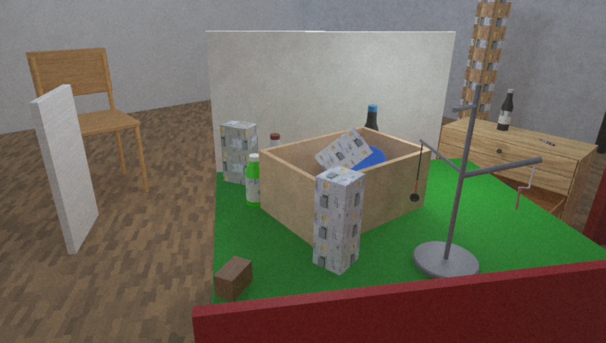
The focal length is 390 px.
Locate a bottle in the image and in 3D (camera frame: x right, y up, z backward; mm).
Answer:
(253,181), at (-134, -28, -1068)

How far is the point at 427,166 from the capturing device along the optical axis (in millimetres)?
1066

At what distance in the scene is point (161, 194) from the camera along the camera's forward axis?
2502 mm

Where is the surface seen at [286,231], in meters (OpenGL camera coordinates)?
(-0.040, -0.150, -0.984)

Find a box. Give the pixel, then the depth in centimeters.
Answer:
(337, 218), 78.4 centimeters

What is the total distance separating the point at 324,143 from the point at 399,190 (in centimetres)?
26.0

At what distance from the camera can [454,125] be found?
92.08 inches

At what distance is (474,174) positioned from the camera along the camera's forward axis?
778 millimetres

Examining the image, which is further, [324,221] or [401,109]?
[401,109]

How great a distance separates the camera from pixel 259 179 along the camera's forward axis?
1068mm

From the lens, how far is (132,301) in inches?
63.45

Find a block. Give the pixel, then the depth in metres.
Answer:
[233,279], 0.739 metres

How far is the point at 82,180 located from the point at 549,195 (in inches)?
94.66

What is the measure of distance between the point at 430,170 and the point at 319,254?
0.675 metres

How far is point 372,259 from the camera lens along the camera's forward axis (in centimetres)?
88.6

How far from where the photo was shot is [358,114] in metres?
1.567

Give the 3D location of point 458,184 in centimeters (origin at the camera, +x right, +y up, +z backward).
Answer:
(31.3, -2.5, -79.4)

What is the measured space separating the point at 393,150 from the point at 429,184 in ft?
0.664

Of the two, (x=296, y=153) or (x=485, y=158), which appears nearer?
(x=296, y=153)

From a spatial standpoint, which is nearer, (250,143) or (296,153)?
(296,153)
